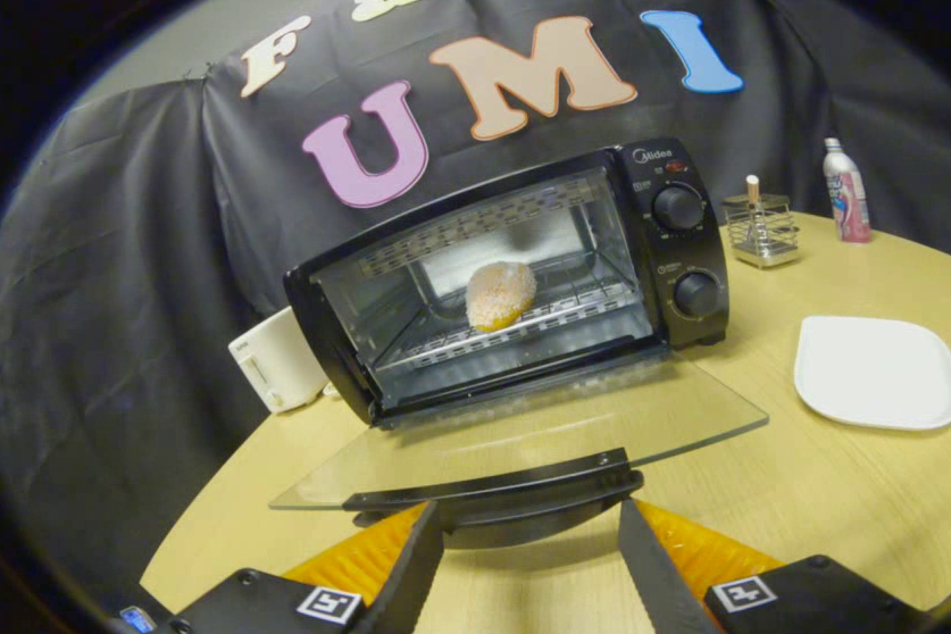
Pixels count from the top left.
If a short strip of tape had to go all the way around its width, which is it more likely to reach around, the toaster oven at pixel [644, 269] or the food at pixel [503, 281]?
the food
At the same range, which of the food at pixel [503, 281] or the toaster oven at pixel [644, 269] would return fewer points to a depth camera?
the food
